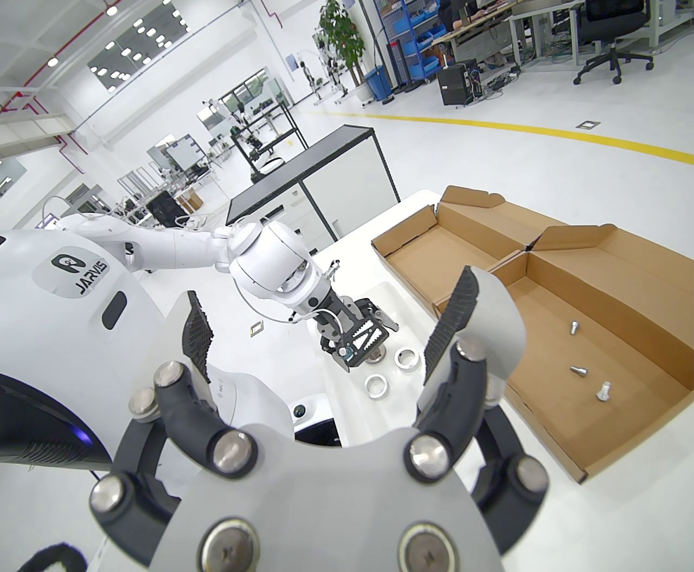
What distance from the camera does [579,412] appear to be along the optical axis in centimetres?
34.5

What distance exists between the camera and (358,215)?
124.5 cm

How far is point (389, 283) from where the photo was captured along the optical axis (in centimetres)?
70.7

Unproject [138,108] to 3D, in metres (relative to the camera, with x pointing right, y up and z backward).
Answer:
(-3.993, 3.431, -5.087)

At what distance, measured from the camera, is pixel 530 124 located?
2235 mm

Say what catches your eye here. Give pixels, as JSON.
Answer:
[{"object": "rings", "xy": [376, 385]}]

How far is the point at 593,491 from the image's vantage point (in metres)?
0.284

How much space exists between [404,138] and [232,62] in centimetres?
413.9

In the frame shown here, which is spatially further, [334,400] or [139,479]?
[334,400]

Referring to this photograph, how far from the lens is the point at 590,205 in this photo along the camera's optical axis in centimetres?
139.1

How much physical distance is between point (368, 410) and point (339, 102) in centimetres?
576.0

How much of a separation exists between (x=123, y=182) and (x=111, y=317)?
6.481 m

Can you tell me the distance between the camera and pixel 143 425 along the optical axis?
0.069 metres

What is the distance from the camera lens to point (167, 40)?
15.420 ft

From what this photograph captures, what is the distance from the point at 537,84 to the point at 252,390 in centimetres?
408.2

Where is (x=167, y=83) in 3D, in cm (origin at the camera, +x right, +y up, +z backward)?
(-333.6, 384.6, -497.9)

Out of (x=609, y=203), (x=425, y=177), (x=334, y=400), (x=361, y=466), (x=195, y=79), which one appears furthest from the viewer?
(x=195, y=79)

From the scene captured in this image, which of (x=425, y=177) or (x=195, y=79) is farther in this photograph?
(x=195, y=79)
